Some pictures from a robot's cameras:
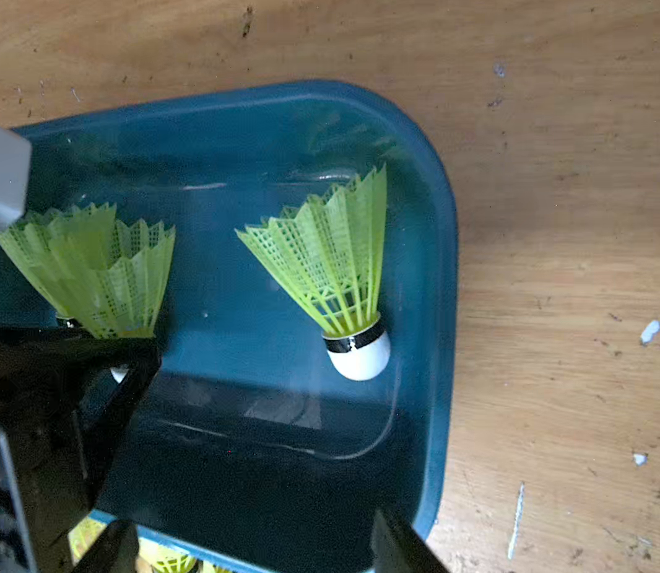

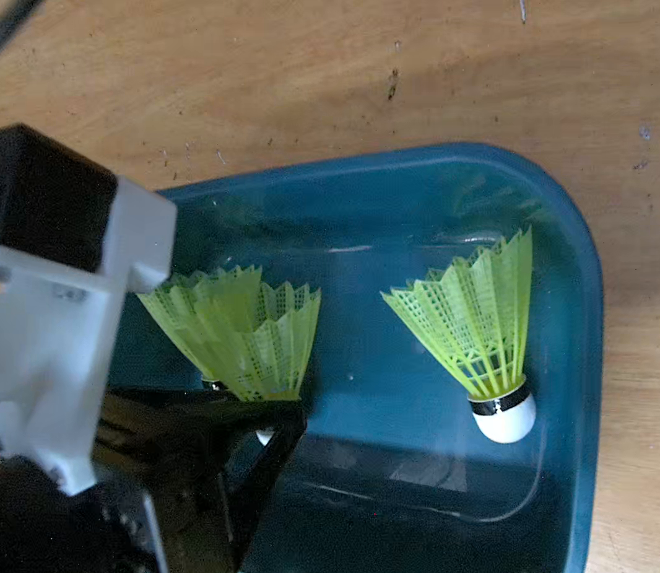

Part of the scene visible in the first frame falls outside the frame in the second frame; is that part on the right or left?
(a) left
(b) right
b
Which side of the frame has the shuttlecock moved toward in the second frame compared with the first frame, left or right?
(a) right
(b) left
a
